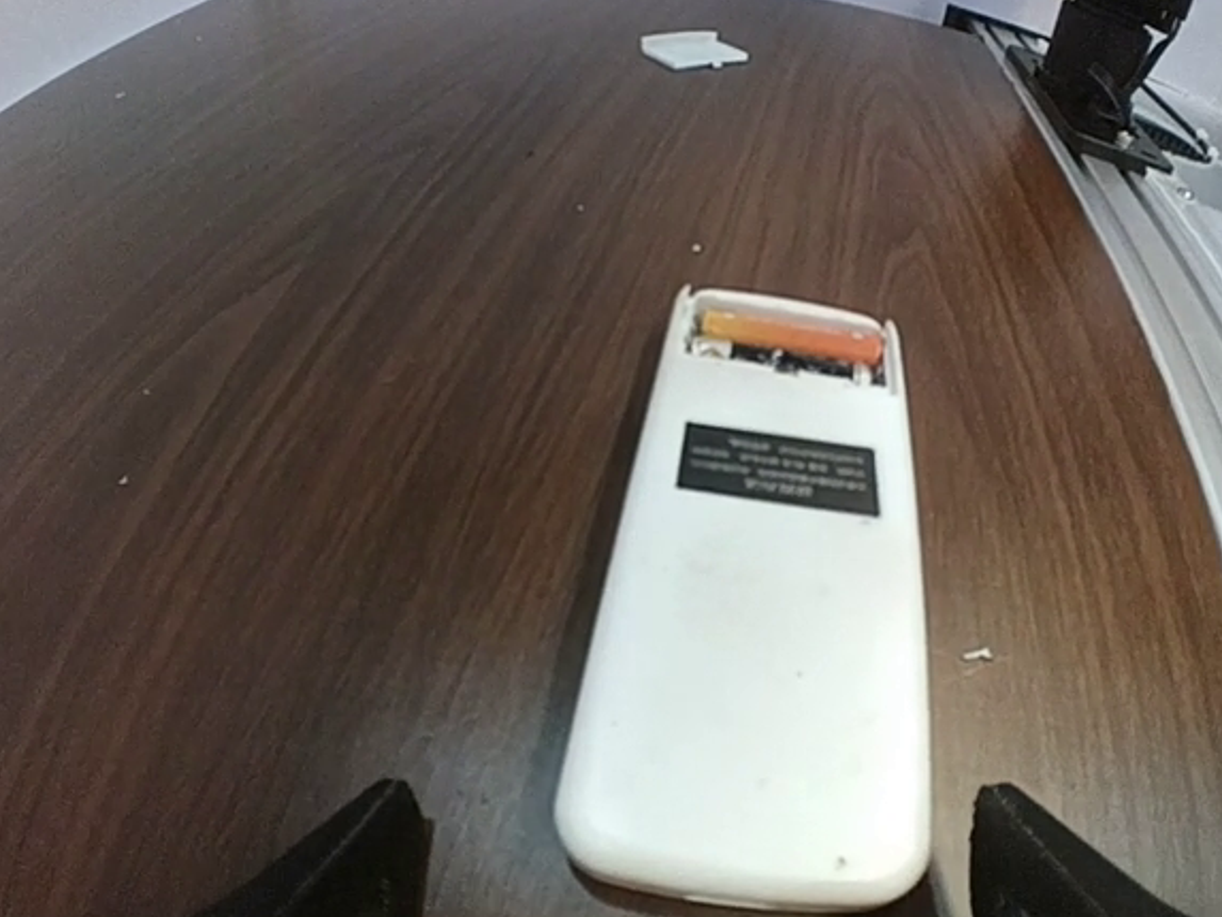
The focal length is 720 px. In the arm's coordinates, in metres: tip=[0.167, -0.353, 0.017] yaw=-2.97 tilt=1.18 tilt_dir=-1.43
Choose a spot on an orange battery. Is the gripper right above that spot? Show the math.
Orange battery: pixel (847, 346)
Going straight down, the gripper lands at: (695, 831)
Offset right in the image: about 0.035 m
Offset up in the image: about 0.106 m
Image right, in the arm's axes = (cos(yaw), sin(yaw)) = (cos(-2.97), sin(-2.97)) = (-0.985, -0.171)
Image up, in the arm's axes = (-sin(yaw), cos(yaw)) = (0.171, -0.985)
Move = offset right * image right + offset up * image up = 0.035 * (-0.985, -0.171) + 0.106 * (0.171, -0.985) = (-0.016, -0.110) m
New position = tip + move = (0.167, -0.353) + (-0.016, -0.110) = (0.151, -0.463) m
Length of the move = sqrt((-0.016)^2 + (-0.110)^2) = 0.111 m
Lined up (within 0.02 m)? 0.111 >= 0.02, so no
